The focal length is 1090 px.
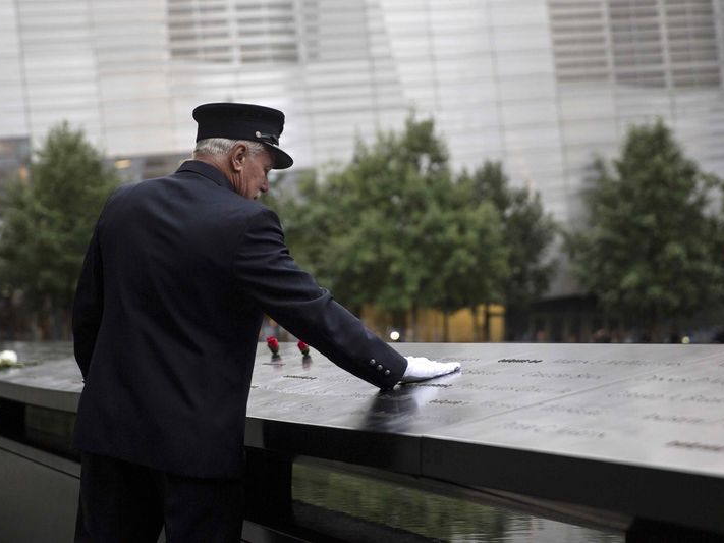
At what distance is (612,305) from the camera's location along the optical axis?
4246 centimetres

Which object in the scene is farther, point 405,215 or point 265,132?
point 405,215

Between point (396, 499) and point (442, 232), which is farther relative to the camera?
point (442, 232)

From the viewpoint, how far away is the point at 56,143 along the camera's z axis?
43.0 metres

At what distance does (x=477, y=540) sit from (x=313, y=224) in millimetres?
37291

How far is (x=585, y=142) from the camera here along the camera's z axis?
5450 centimetres

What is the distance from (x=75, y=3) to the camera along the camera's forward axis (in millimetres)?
54092

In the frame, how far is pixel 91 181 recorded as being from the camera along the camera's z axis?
1646 inches

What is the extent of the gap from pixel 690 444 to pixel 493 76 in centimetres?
5376

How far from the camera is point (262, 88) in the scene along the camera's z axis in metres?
54.2

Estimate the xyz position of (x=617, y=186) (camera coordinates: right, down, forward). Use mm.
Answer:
(9885, -3269, 42117)

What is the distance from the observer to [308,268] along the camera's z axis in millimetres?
39902

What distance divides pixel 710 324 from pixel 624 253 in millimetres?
14010

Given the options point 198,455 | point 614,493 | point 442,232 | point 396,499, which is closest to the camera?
point 614,493

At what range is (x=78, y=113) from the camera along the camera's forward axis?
176ft

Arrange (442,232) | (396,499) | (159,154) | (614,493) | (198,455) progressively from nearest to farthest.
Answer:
(614,493)
(198,455)
(396,499)
(442,232)
(159,154)

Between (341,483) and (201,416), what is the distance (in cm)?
131

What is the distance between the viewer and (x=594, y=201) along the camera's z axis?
166 feet

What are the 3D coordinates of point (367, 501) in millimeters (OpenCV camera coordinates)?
(18, 834, 3943)

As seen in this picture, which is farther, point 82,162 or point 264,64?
point 264,64

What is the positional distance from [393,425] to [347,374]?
1327 millimetres

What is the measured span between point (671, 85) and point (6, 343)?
4809 centimetres

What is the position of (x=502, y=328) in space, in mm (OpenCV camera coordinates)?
(6823, 2769, 52860)
